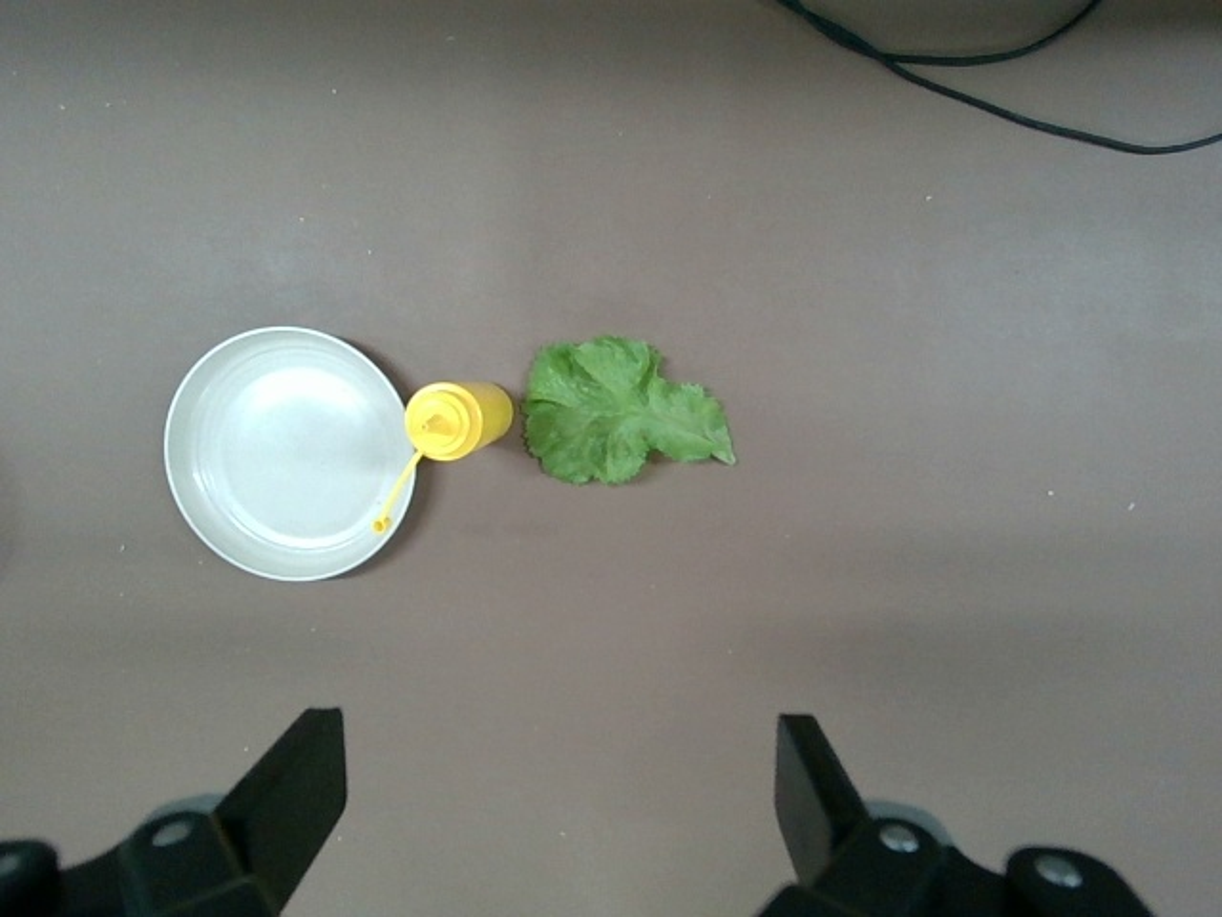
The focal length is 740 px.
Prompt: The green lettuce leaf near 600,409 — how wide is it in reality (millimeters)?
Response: 141

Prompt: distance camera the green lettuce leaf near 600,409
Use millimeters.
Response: 560

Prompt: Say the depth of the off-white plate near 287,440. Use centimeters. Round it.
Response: 59

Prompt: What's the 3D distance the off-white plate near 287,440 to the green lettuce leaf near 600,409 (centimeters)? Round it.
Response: 25

